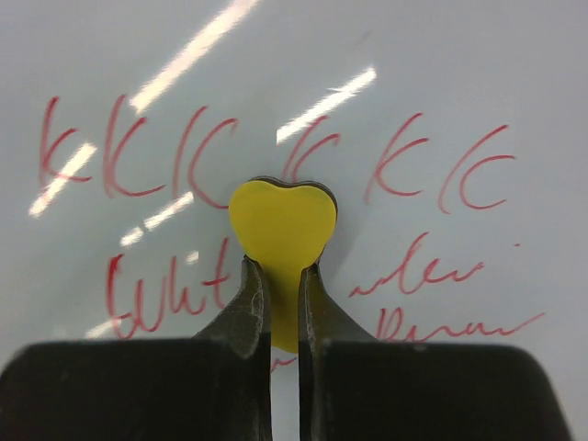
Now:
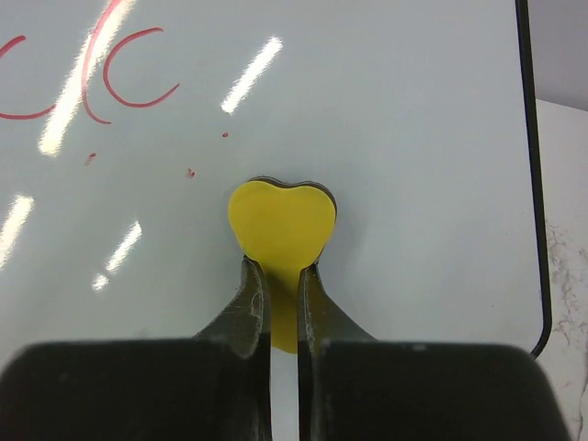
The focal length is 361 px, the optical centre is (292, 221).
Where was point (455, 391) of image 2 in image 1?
on the gripper
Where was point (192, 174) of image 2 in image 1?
moved
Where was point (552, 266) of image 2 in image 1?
out of view
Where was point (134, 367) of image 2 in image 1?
on the gripper
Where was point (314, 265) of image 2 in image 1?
on the gripper
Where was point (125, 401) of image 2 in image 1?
on the gripper
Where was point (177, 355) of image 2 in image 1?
on the gripper
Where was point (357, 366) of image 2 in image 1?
on the gripper
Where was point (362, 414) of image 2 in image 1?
on the gripper
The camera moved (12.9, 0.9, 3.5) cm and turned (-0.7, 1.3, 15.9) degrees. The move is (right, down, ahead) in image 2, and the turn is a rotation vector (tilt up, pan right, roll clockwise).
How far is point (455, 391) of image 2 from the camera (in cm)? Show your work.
In image 1: it moves with the camera, so can't triangulate
Depth by eye ≈ 3.2 cm
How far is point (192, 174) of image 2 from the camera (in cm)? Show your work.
In image 1: it moved, so can't triangulate
Depth by eye ≈ 13.9 cm
